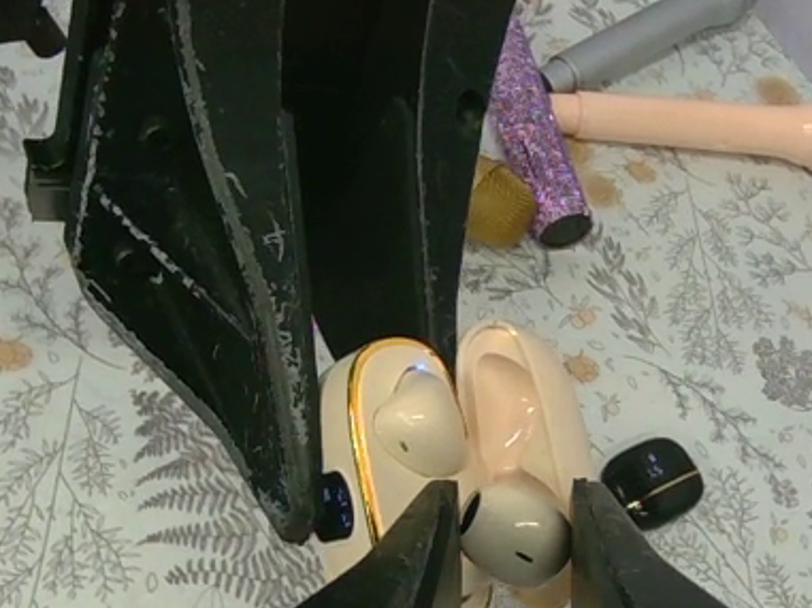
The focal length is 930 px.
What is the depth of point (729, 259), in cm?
61.2
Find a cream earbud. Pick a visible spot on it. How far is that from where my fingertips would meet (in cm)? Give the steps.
Where the fingertips would meet: pixel (515, 503), depth ≈ 14.9 cm
Cream earbud: pixel (420, 432), depth ≈ 15.6 cm
Ahead = object depth − fingertip depth = 15.6 − 14.9 = 0.7 cm
Right of the fingertips ≈ -1.6 cm
Down from the fingertips ≈ -1.1 cm
Distance = √(ahead² + right² + down²) = √(0.7² + (-1.6)² + (-1.1)²) = 2.1 cm
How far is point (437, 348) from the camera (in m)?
0.181
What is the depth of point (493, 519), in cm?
14.2
